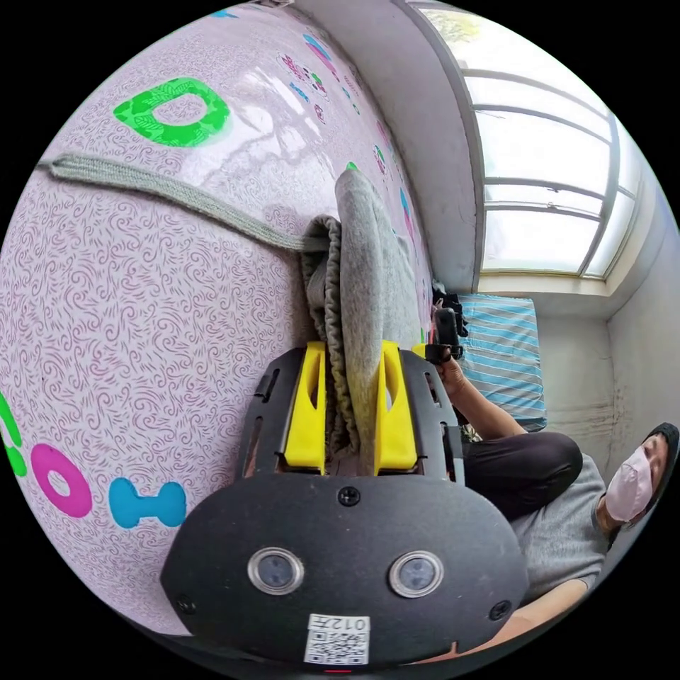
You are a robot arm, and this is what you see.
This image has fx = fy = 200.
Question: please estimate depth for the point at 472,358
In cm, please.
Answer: Roughly 131.6 cm from the viewpoint.

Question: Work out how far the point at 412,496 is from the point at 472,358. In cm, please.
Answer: About 159.9 cm apart.

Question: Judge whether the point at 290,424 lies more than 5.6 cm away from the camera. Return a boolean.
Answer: true

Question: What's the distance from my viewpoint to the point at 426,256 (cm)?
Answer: Estimated at 108.0 cm.

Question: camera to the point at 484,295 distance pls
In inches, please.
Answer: That's 58.9 in.

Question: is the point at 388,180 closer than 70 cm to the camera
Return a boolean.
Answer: true

